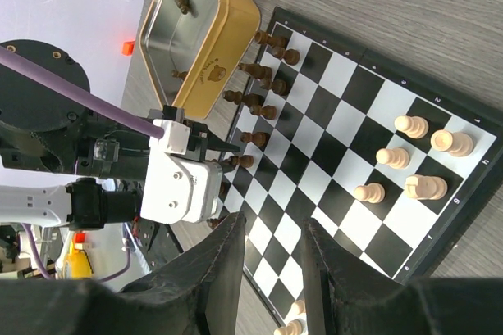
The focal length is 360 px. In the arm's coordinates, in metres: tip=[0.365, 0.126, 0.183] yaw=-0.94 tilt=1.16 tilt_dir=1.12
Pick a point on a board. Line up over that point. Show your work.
Board: pixel (337, 124)
Going straight down, the gripper lands at: (430, 216)
Gap right in the picture ≈ -0.083 m
Gap up in the picture ≈ 0.080 m
Picture right, in the arm's axes = (cos(yaw), sin(yaw)) = (cos(-0.94), sin(-0.94)) = (0.590, -0.808)
Picture up, in the arm's axes = (-sin(yaw), cos(yaw)) = (0.808, 0.590)
Move = gap right × picture right + gap up × picture up = -0.083 × (0.590, -0.808) + 0.080 × (0.808, 0.590) = (0.016, 0.114) m
Goal = tip + move = (0.365, 0.126) + (0.016, 0.114) = (0.381, 0.240) m
Length of the move = √(0.016² + 0.114²) = 0.115 m
Lined up before moving (within 0.02 m)? 0.115 ≥ 0.02, so no
